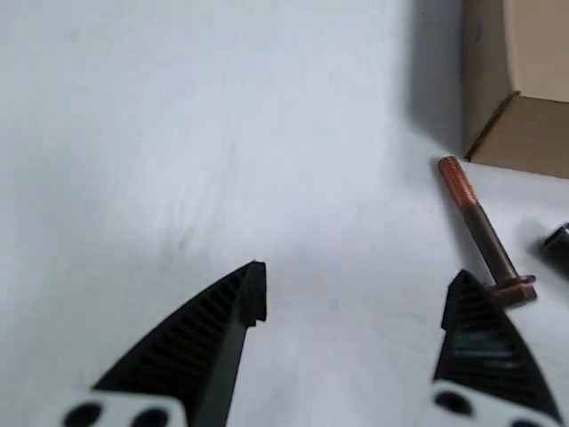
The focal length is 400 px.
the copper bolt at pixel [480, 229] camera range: 18.4 centimeters
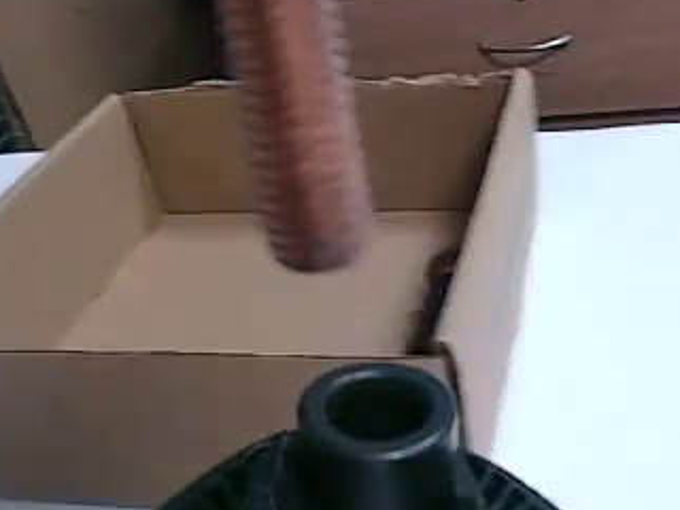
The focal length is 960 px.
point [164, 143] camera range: 37.5 centimeters
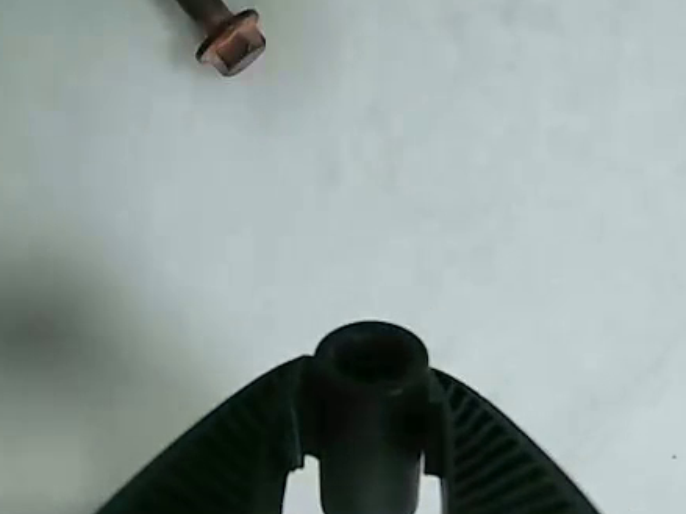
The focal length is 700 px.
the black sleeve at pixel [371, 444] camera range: 12.2 centimeters
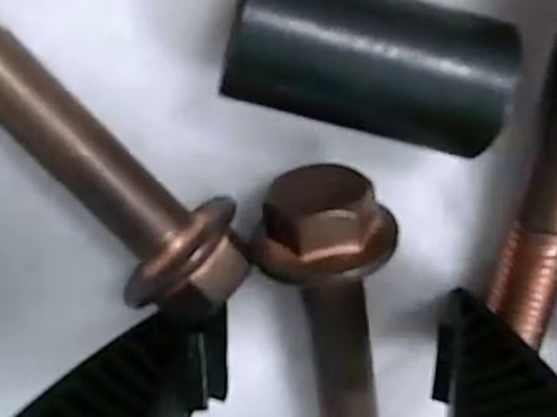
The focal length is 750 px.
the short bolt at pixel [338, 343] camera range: 11.2 centimeters
